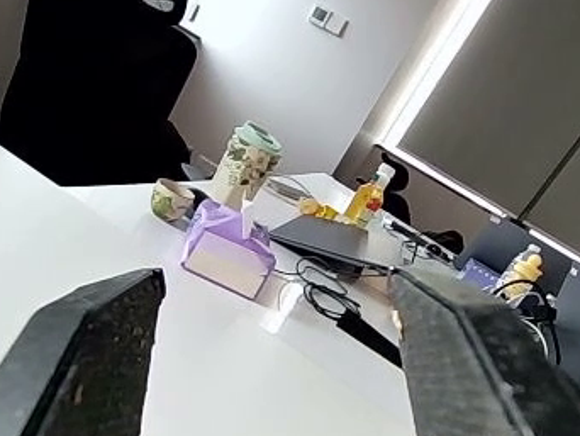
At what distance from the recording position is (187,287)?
0.54 metres

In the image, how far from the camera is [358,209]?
1238 mm

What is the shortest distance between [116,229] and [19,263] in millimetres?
164

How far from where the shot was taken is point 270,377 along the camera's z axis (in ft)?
1.53

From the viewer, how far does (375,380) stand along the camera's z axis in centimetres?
58.9

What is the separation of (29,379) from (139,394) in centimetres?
2.9

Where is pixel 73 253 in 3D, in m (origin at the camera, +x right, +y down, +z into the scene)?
(-0.203, 0.034, 0.471)

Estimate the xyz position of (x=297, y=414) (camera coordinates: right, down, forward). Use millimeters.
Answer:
(6, 170, 434)

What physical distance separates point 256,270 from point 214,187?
278 millimetres

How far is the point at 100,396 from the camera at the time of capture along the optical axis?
7.0 cm

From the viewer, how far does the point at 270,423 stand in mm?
403

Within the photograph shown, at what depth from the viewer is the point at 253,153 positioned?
2.626ft

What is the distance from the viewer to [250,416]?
15.57 inches

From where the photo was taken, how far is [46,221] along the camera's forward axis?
49.8 cm

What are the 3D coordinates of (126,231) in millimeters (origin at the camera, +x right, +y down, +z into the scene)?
(-188, 16, 581)
